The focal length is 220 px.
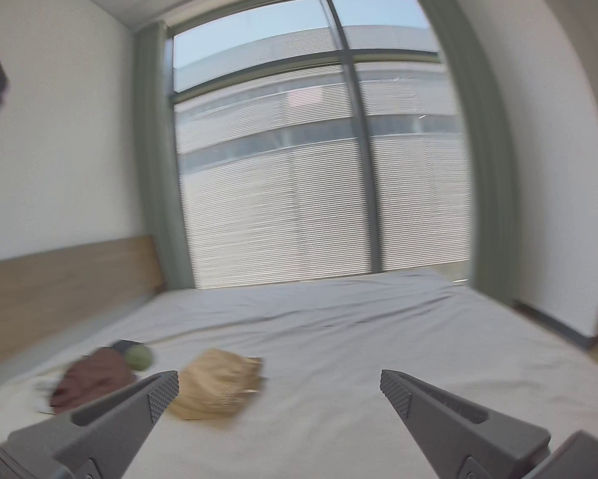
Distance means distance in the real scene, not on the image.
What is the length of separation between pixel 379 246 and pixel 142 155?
6.159 feet

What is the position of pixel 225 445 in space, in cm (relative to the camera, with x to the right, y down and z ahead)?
(-13.8, 40.5, 30.3)

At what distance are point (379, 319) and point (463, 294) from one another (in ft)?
1.616

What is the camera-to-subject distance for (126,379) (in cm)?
46.5

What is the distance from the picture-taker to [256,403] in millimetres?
424

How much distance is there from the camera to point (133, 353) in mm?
575

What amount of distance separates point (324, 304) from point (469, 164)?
53.44 inches

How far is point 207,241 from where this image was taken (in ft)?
5.262

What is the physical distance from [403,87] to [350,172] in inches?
31.00

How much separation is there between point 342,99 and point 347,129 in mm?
238

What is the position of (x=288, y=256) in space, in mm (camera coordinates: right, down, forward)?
(-74, 121, 1601)

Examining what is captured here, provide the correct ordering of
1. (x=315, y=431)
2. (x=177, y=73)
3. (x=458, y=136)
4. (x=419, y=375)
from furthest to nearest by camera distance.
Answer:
(x=177, y=73)
(x=458, y=136)
(x=419, y=375)
(x=315, y=431)

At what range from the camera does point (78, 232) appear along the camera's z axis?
0.884 meters

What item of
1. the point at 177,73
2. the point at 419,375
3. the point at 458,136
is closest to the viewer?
the point at 419,375

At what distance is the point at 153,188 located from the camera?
1412 millimetres

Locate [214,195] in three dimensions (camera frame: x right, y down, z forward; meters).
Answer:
(-0.642, -0.345, 1.590)

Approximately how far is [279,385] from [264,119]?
1656 mm

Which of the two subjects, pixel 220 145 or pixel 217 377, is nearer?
pixel 217 377

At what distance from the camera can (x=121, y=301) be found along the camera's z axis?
1054 millimetres

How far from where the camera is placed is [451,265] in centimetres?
144.0

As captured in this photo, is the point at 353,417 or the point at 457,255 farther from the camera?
the point at 457,255

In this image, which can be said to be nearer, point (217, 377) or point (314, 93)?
point (217, 377)

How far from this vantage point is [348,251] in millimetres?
1588
